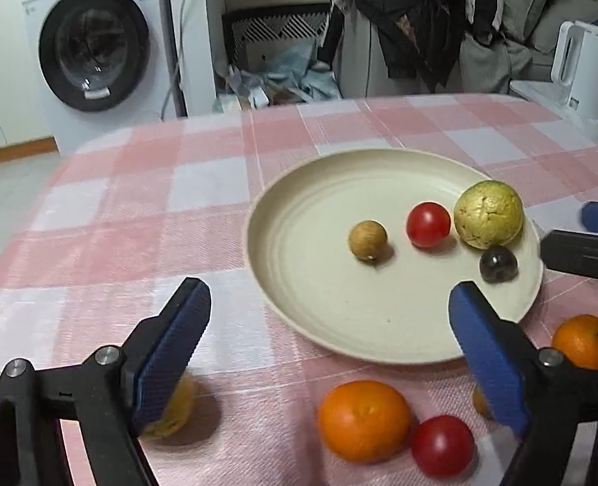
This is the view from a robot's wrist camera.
- The spot at (227, 271) is how far from the camera?
- roughly 23.6cm
- How far back from the lens is the spot at (144, 148)?
- roughly 36.6cm
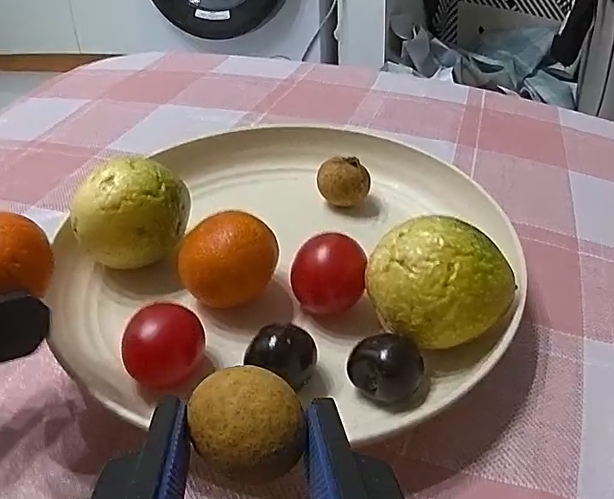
- The spot at (191, 117) is how far from the camera?
- roughly 37.1cm
- How far back from the lens is the spot at (116, 117)?
- roughly 38.1cm
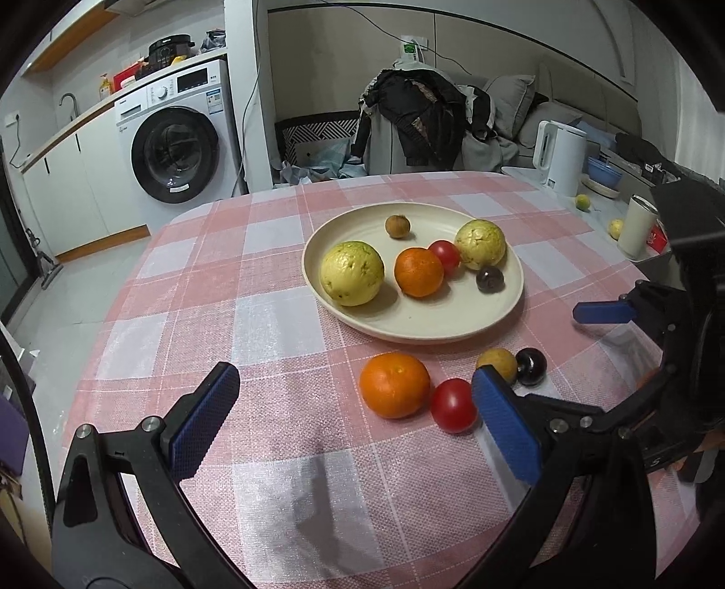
- The spot at (178, 205) is how far from the camera?
- roughly 116.7cm
- How far back from the lens is the spot at (495, 170)?
- roughly 115.1cm
